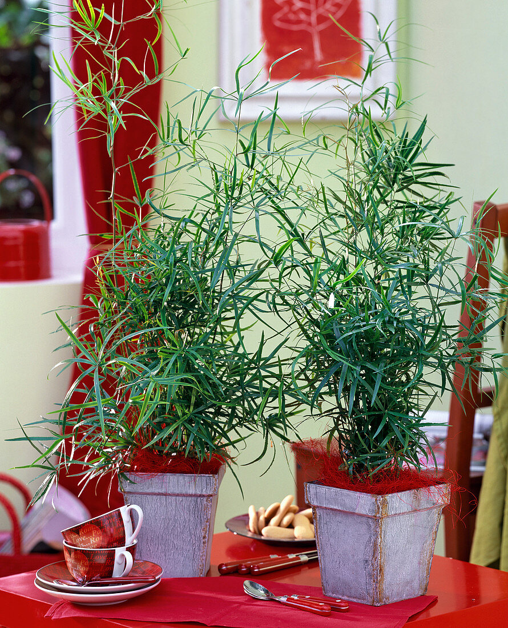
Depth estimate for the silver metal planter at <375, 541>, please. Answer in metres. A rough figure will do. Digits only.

1.4

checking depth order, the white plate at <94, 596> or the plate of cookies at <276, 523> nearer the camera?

white plate

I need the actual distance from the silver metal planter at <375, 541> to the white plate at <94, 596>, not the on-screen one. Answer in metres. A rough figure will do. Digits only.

0.3

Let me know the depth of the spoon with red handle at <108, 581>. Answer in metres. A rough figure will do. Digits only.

1.4

